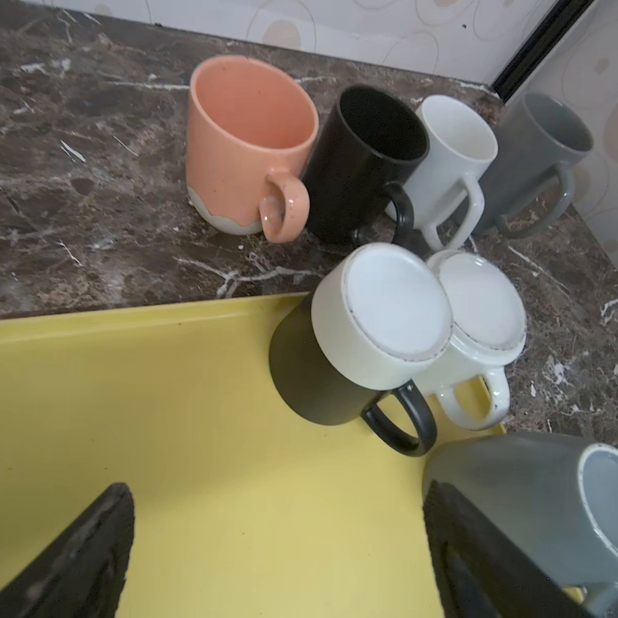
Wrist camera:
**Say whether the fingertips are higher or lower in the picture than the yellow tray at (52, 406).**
lower

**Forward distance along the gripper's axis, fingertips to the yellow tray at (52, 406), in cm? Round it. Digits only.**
10

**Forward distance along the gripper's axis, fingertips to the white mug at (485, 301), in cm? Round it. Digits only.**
15

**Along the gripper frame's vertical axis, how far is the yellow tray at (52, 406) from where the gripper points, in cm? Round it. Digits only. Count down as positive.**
5

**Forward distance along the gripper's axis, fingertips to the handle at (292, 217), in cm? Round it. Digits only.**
17

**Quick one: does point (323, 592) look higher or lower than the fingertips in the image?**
lower

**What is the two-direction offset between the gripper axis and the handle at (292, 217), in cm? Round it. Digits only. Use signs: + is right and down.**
1, -4

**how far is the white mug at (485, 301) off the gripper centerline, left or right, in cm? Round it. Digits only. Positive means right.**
14

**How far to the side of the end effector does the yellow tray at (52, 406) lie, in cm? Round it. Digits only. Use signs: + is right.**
-13

